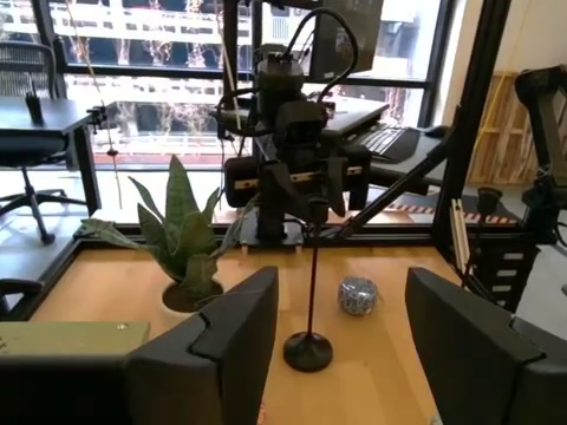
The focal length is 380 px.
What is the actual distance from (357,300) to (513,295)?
53.5cm

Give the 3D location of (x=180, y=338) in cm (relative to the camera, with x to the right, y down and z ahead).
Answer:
(-1.7, 2.1, 6.5)

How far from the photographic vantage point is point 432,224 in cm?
83.0

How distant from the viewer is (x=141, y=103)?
3293mm

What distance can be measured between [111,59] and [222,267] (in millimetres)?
3035

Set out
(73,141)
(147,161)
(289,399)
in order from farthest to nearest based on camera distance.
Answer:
(147,161) → (73,141) → (289,399)

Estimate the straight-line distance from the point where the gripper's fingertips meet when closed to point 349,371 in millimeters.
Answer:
444

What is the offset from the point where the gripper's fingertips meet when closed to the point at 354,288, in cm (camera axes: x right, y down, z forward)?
(9.7, 10.0, 49.0)

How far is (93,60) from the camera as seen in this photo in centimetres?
312.8

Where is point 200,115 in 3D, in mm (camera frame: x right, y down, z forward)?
(-719, -848, 3384)

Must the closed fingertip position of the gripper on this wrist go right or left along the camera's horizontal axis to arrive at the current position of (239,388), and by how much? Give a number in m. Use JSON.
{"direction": "left", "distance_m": 0.025}

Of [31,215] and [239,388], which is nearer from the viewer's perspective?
[239,388]

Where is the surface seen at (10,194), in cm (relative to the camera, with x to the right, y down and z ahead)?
(-206.5, -13.8, 299.6)

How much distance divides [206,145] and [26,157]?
57.08 inches

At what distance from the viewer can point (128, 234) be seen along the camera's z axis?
79.1 cm

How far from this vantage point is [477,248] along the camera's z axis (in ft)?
2.62

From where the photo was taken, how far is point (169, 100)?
331.0 centimetres

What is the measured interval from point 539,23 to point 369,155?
12.193 ft

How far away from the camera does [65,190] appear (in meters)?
2.97

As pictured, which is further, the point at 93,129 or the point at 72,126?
the point at 93,129

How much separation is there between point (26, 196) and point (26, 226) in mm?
196

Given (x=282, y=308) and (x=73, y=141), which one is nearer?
(x=282, y=308)

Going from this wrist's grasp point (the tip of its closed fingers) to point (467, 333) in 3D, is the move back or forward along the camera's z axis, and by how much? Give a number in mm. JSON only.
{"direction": "back", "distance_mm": 38}

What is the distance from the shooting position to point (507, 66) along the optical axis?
326.1 centimetres

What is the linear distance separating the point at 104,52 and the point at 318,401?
337.7 cm

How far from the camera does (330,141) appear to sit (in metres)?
0.49

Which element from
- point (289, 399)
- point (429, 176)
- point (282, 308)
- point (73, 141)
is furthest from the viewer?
point (73, 141)
